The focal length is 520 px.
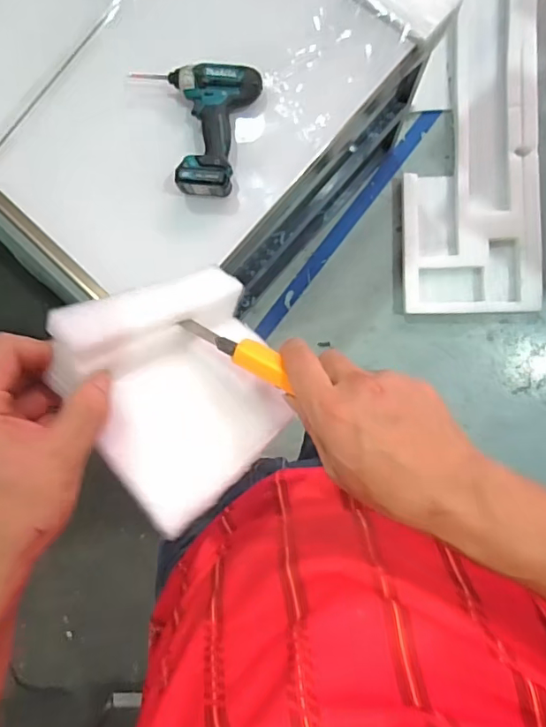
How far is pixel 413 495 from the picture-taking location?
1.062 ft

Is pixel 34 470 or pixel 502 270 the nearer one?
pixel 34 470

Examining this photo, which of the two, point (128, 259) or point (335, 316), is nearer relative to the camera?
point (128, 259)

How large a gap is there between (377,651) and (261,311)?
1110mm

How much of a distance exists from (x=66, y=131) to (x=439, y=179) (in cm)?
90.4

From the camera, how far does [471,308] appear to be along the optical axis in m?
1.316

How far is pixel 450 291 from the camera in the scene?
4.330ft

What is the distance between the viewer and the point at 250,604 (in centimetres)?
35.6

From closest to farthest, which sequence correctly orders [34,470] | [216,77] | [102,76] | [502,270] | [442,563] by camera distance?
[34,470]
[442,563]
[216,77]
[102,76]
[502,270]

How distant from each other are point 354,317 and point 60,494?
1.127 meters

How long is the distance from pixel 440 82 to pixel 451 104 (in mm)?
63

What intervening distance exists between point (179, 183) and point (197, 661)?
640mm

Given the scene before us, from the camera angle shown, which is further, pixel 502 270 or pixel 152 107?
pixel 502 270

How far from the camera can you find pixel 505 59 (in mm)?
1247

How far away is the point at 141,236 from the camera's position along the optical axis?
0.936 meters

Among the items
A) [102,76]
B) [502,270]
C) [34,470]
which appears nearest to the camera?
[34,470]

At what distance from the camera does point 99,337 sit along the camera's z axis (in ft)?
1.031

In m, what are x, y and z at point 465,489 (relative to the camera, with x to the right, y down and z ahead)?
(0.113, 0.074, 0.321)

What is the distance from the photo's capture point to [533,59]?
1.232 meters

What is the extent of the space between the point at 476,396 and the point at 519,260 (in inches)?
13.92

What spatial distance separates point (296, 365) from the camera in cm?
36.4

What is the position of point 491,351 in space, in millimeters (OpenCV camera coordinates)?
(541, -35, 1332)

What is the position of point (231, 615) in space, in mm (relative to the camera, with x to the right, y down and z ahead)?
(-29, 167, 354)
